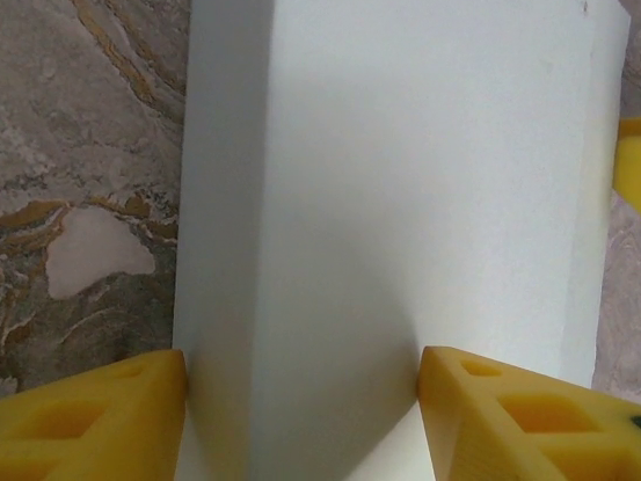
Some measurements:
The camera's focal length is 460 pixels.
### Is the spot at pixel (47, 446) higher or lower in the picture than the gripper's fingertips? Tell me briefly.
In the picture, the spot at pixel (47, 446) appears lower than the gripper's fingertips.

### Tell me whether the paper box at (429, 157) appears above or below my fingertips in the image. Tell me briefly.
In the image, the paper box at (429, 157) is above the fingertips.

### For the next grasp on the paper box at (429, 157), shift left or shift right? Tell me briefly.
Looks like right.

